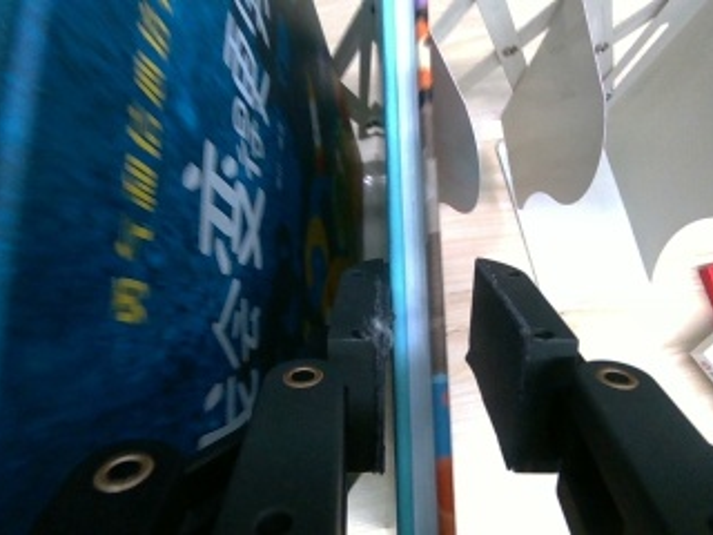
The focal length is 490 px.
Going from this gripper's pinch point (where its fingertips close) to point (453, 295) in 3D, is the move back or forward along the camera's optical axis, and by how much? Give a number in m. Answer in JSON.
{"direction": "forward", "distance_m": 0.235}

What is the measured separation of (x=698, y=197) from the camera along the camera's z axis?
28.8cm

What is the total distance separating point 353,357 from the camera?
0.08 meters

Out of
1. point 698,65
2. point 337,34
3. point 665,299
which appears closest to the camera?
point 698,65

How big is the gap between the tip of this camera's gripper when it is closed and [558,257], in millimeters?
276

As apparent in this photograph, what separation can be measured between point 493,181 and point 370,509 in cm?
24.9

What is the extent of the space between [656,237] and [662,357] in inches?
3.45

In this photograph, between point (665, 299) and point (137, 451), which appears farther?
point (665, 299)

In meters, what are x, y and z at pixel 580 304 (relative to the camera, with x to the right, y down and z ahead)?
(0.165, 0.027, 0.345)

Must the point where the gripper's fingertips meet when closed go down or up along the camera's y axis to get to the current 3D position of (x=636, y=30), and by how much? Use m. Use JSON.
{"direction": "up", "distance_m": 0.146}

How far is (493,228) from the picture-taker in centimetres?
35.9

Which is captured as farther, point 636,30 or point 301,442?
point 636,30

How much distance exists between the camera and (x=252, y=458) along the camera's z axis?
0.189ft

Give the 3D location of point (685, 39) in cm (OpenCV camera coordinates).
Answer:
(19.2, -13.3, 26.8)

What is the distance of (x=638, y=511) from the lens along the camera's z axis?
50 mm

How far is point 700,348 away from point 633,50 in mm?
207

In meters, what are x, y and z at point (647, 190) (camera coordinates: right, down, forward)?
(0.210, -0.056, 0.335)

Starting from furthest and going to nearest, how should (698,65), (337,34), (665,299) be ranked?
1. (337,34)
2. (665,299)
3. (698,65)

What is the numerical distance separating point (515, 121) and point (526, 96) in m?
0.03

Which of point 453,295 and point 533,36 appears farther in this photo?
point 453,295

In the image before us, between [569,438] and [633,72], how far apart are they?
12.73 inches

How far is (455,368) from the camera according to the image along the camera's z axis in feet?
1.10

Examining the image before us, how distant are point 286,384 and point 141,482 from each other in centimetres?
2.2

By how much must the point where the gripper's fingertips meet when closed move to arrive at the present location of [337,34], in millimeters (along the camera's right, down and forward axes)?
(-32, -198, 284)

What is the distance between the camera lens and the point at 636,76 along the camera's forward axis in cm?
31.3

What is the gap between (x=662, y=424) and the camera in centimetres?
5.8

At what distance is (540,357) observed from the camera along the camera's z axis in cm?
7.4
